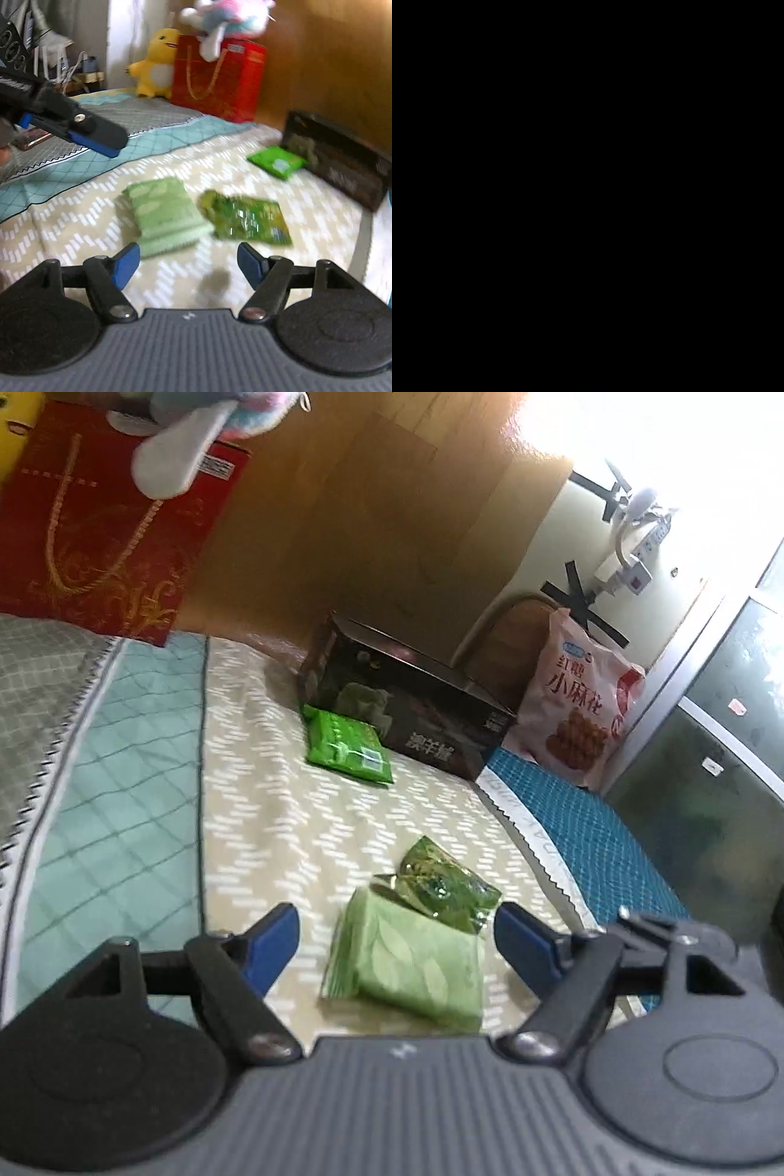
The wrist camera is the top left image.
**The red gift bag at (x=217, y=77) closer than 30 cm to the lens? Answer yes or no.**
no

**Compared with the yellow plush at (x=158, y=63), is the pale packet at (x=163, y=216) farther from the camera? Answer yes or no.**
no

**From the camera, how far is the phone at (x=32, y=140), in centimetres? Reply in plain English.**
The phone at (x=32, y=140) lies at roughly 31.3 cm from the camera.

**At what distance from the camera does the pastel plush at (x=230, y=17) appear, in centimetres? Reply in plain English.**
The camera sees the pastel plush at (x=230, y=17) at a depth of 33.9 cm.

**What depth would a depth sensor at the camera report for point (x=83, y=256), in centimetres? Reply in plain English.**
The distance from the camera to point (x=83, y=256) is 16.2 cm.

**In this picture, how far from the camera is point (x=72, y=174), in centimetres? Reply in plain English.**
The distance from the camera to point (x=72, y=174) is 25.3 cm.

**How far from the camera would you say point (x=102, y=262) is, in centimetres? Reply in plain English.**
Point (x=102, y=262) appears at a camera distance of 8.7 cm.

